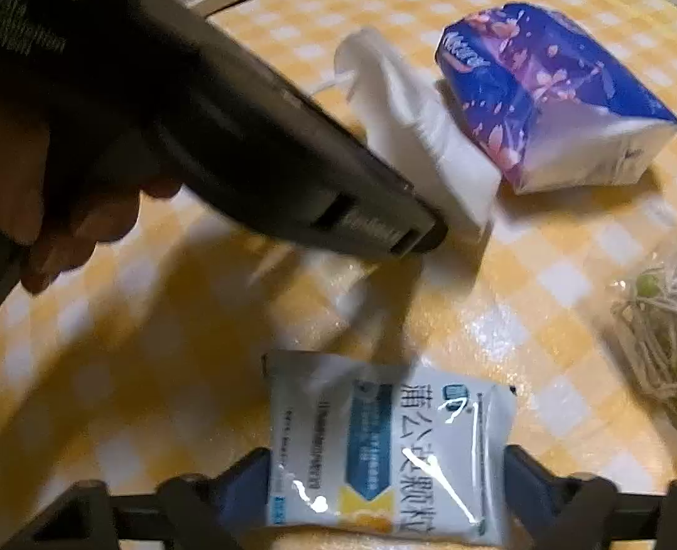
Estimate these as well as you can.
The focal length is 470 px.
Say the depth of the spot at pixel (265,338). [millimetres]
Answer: The spot at pixel (265,338) sits about 181 millimetres away.
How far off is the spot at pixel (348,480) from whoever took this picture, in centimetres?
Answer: I'd say 13.5 centimetres.
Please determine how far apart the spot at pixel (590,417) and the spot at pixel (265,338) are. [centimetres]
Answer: Just about 12.7 centimetres.
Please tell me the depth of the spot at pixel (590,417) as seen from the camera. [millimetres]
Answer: About 146 millimetres.
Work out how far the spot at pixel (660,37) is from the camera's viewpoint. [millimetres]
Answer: 276 millimetres, roughly.
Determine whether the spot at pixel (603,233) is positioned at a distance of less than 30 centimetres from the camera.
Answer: Yes.
